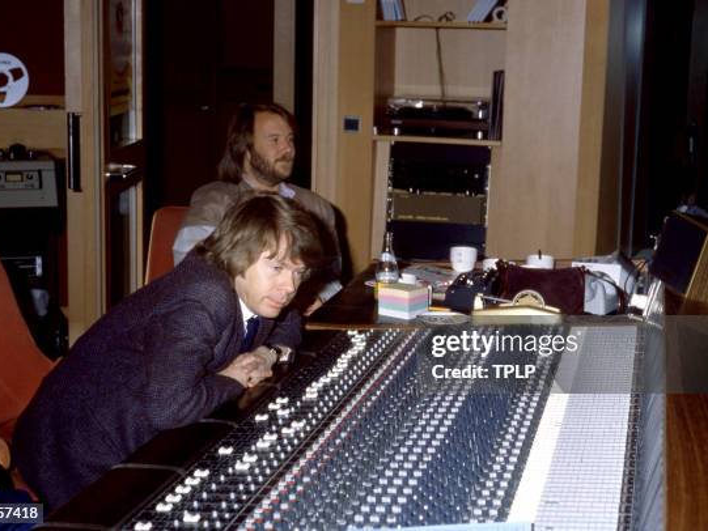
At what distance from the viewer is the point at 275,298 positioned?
2139 mm

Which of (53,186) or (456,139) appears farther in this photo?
(456,139)

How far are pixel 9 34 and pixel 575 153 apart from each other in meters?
2.73

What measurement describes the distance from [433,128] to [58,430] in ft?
10.6

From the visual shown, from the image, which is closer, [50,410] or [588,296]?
[50,410]

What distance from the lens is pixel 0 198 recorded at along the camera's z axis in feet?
13.6

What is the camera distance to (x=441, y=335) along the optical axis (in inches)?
87.3

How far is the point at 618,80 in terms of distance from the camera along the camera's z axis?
550 centimetres

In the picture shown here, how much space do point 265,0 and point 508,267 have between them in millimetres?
6371

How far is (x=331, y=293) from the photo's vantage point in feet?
12.1

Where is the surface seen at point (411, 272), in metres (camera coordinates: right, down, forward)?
(0.17, 0.02, 3.23)

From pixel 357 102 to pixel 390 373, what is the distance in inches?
129

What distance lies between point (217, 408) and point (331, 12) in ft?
11.4

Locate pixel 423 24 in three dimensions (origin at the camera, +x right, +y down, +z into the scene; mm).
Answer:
(322, -1121, 4964)

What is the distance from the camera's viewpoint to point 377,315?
2.56 meters

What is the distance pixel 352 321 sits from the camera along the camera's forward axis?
2490mm

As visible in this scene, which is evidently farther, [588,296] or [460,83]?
[460,83]

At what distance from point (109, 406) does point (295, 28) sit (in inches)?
170

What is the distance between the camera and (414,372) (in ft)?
6.28

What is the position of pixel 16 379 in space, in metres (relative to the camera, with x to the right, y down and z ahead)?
(-0.85, 0.29, 2.68)

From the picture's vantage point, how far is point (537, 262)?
309 cm

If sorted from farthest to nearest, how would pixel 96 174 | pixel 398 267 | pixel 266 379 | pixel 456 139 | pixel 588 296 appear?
pixel 456 139
pixel 96 174
pixel 398 267
pixel 588 296
pixel 266 379

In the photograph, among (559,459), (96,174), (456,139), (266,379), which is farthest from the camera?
(456,139)
